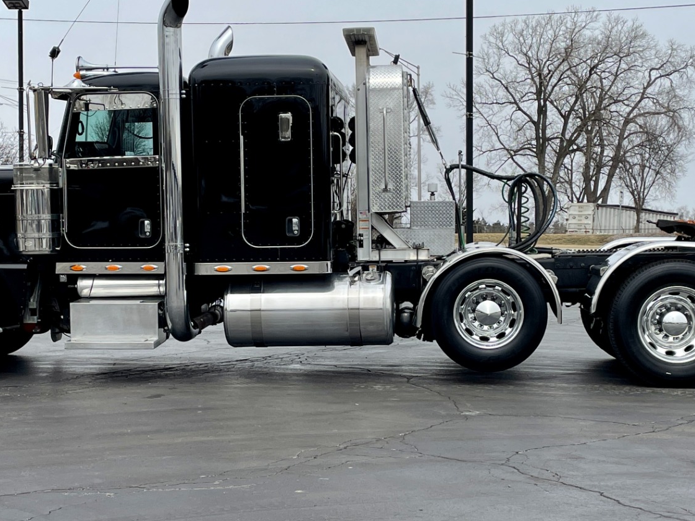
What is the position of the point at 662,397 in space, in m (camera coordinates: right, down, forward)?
(2.75, 1.19, 8.95)

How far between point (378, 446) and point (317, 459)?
54 centimetres

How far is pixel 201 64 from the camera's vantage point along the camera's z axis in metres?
9.99

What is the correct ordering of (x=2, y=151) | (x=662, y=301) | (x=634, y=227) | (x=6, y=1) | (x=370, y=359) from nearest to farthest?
(x=662, y=301)
(x=370, y=359)
(x=6, y=1)
(x=2, y=151)
(x=634, y=227)

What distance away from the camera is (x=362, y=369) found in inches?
431

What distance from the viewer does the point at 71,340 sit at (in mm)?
10044

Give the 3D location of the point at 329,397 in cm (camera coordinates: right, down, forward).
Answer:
(-16, 120, 909)

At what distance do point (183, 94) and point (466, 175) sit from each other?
3372mm

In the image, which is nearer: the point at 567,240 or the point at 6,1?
the point at 6,1

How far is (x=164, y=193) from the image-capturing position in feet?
31.7

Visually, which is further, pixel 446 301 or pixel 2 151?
pixel 2 151

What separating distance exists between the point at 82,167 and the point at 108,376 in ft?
6.98

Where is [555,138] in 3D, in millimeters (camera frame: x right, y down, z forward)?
(10584, -6215, 52624)

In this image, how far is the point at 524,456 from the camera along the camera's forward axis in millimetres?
6574

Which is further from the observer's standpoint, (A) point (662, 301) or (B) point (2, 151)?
(B) point (2, 151)

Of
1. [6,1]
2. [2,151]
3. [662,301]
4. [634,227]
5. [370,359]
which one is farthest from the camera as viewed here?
[634,227]

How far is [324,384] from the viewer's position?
32.5 feet

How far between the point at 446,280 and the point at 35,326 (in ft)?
13.8

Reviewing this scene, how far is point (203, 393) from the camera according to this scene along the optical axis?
9.34m

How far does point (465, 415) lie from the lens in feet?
26.4

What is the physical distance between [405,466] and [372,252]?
4.08 m

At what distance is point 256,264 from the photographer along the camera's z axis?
32.6 ft

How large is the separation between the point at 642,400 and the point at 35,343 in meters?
8.34
